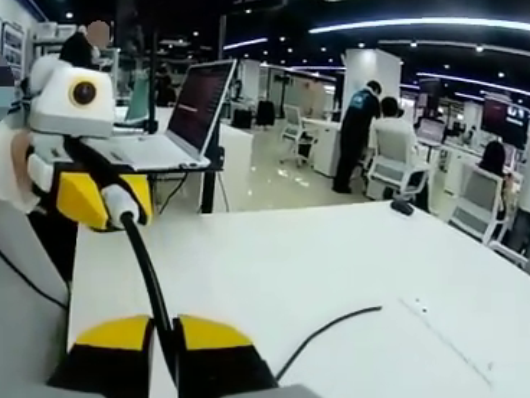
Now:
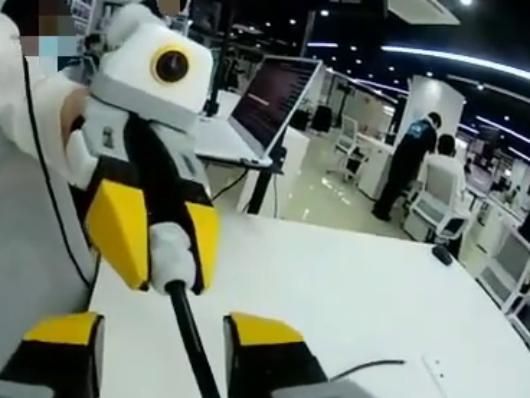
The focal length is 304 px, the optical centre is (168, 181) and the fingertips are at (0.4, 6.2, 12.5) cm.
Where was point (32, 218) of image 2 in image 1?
out of view
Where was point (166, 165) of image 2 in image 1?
[99, 158]
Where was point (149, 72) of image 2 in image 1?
[69, 102]
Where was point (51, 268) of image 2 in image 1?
[26, 296]
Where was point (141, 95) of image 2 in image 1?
[68, 120]
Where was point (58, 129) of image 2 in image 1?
[10, 167]
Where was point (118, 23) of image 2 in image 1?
[37, 72]
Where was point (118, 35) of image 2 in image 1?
[39, 82]
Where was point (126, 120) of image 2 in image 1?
[62, 140]
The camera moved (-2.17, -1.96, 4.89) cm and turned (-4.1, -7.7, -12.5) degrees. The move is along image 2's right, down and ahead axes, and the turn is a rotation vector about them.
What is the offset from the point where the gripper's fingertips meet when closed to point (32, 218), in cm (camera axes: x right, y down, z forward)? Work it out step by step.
Match in image 1: out of view, so can't triangulate
Depth by eye ≈ 31.0 cm
Right of the camera ≈ -15.0 cm
Down from the camera ≈ 4.0 cm
Offset = (right, down, depth) - fingertips = (-15.0, 4.0, 31.0) - (0.4, 6.2, 12.5) = (-15.4, -2.2, 18.5) cm
Would the fingertips close on that exact spot? no
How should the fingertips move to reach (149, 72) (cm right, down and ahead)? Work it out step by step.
Match in image 1: (69, 102)
Lens distortion: too large to triangulate
Depth by eye ≈ 19.3 cm
Right of the camera ≈ -1.3 cm
Down from the camera ≈ -7.2 cm
Offset = (right, down, depth) - fingertips = (-1.3, -7.2, 19.3) - (0.4, 6.2, 12.5) = (-1.7, -13.4, 6.8) cm
Would the fingertips close on that exact spot? no
